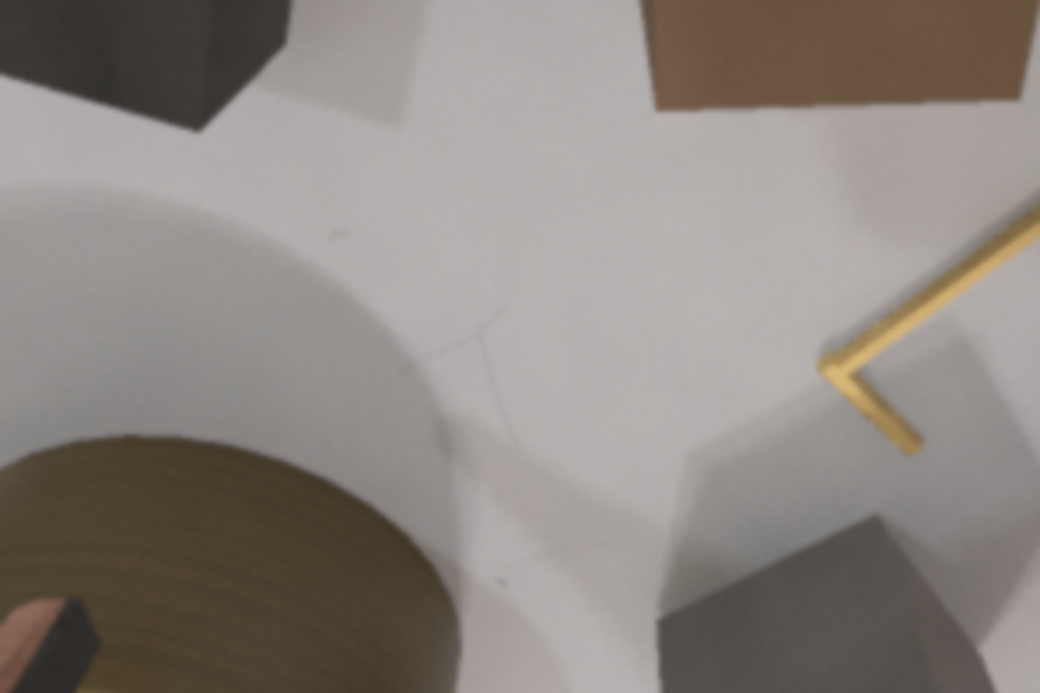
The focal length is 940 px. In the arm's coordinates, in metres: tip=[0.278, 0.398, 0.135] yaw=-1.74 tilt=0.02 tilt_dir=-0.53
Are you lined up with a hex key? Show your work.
Hex key: pixel (992, 257)
Spot straight below the gripper: (611, 287)
Error right in the picture ~ 0.055 m
Error up in the picture ~ 0.006 m
Picture right, in the arm's axes = (cos(yaw), sin(yaw)) = (cos(-1.74), sin(-1.74)) = (-0.168, -0.986)
Picture up, in the arm's axes = (-sin(yaw), cos(yaw)) = (0.986, -0.168)
Move = error right * picture right + error up * picture up = 0.055 * (-0.168, -0.986) + 0.006 * (0.986, -0.168) = (-0.003, -0.055) m
New position = tip + move = (0.278, 0.398) + (-0.003, -0.055) = (0.275, 0.343) m
Length of the move = sqrt((-0.003)**2 + (-0.055)**2) = 0.055 m
Lined up (within 0.02 m)? 0.055 >= 0.02, so no
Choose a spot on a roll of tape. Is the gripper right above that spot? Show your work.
Roll of tape: pixel (197, 663)
Spot straight below the gripper: (611, 287)
Error right in the picture ~ -0.055 m
Error up in the picture ~ -0.033 m
Picture right, in the arm's axes = (cos(yaw), sin(yaw)) = (cos(-1.74), sin(-1.74)) = (-0.168, -0.986)
Picture up, in the arm's axes = (-sin(yaw), cos(yaw)) = (0.986, -0.168)
Move = error right * picture right + error up * picture up = -0.055 * (-0.168, -0.986) + (-0.033) * (0.986, -0.168) = (-0.023, 0.060) m
New position = tip + move = (0.278, 0.398) + (-0.023, 0.060) = (0.255, 0.458) m
Length of the move = sqrt((-0.023)**2 + 0.060**2) = 0.064 m
Lined up (within 0.02 m)? 0.064 >= 0.02, so no
